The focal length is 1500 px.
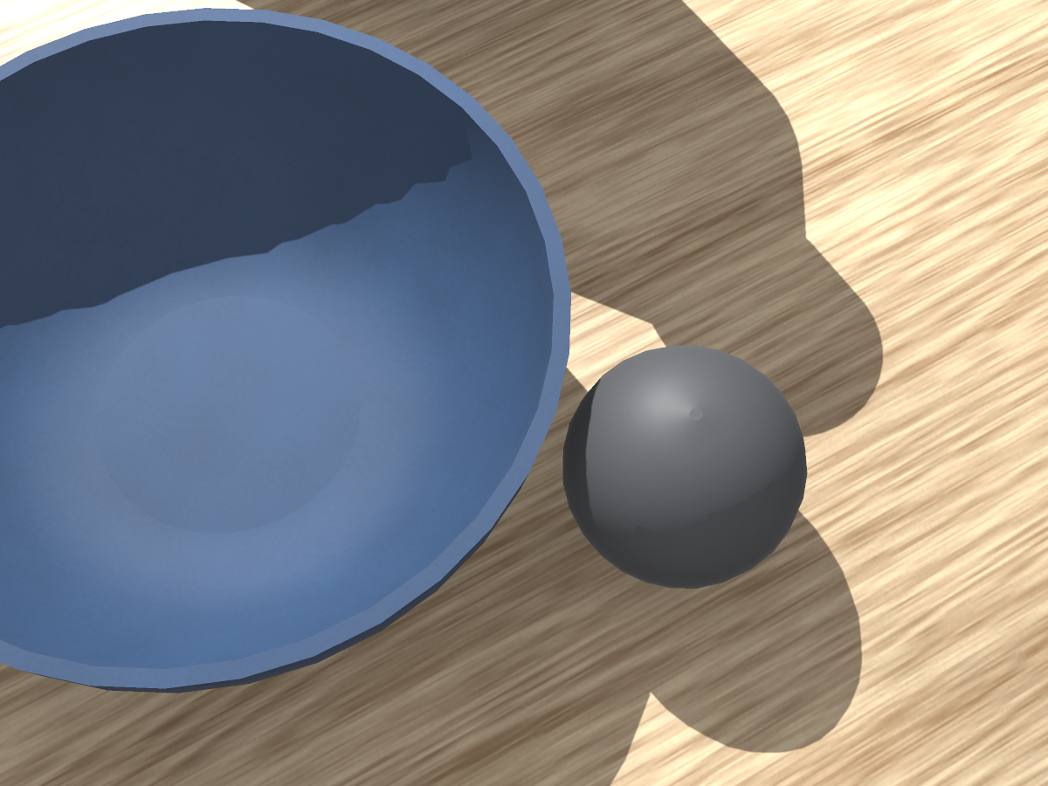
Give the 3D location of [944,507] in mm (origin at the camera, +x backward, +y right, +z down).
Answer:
(-284, 80, 22)

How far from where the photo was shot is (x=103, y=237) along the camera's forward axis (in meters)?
0.297

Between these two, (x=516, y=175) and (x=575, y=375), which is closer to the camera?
(x=516, y=175)

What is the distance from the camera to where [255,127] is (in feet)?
0.971

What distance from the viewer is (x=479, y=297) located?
0.927 ft

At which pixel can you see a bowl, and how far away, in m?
(255, 344), 0.295 m

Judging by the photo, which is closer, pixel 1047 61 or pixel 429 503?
pixel 429 503

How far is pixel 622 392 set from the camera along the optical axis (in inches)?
9.91

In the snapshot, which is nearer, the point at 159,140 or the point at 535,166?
the point at 159,140

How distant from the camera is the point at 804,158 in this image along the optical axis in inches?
12.55

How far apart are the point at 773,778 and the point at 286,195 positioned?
14.6 cm

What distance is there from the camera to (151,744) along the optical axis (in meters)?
0.264

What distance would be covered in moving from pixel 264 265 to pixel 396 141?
1.51 inches

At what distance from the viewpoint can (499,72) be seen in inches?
12.94

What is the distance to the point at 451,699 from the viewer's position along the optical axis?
0.268 m

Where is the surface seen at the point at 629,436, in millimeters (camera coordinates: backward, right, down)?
(-247, 17, 7)

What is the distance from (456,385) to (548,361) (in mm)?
38

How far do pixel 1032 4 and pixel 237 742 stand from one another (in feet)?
0.767
